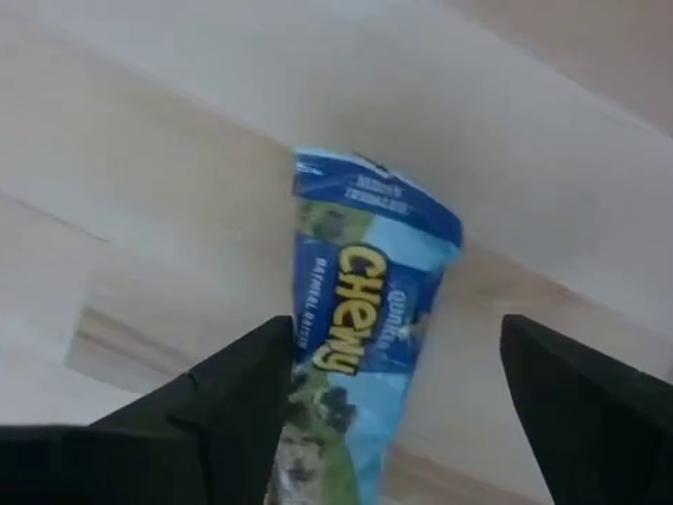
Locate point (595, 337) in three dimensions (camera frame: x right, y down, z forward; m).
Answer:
(0.076, 0.025, 0.129)

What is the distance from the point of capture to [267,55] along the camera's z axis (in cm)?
10.5

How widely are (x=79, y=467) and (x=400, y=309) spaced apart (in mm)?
72

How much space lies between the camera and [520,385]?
93mm

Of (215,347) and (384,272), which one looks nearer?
(384,272)

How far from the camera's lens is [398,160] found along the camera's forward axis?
0.112m

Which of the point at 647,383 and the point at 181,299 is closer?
the point at 647,383

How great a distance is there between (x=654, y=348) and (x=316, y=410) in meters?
0.102

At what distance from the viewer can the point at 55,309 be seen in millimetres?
131

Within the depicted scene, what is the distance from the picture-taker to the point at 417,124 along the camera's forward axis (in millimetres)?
109

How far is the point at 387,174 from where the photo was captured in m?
0.097

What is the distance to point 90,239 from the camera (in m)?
0.123

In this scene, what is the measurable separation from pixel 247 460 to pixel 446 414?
0.272ft

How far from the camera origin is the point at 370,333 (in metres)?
0.101

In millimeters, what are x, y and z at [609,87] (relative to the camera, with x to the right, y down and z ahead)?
(66, -40, 107)

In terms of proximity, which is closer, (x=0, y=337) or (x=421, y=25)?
(x=421, y=25)

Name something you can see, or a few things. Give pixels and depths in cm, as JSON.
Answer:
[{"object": "worktop", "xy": [634, 184], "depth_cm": 11.4}]
